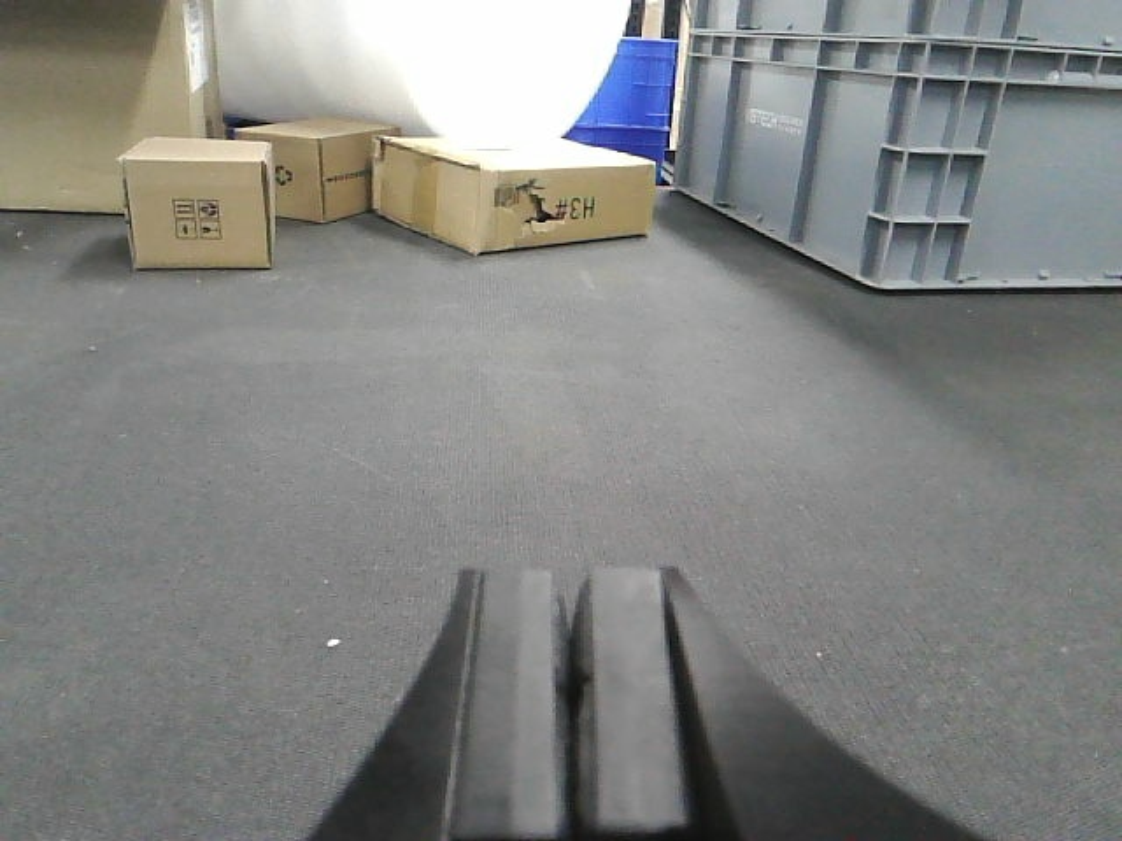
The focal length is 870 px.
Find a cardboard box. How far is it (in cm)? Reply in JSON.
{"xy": [558, 191], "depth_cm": 95.7}
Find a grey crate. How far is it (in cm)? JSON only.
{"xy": [914, 162], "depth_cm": 81.6}
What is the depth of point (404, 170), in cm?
101.0
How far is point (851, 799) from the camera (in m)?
0.072
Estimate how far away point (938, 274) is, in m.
0.861
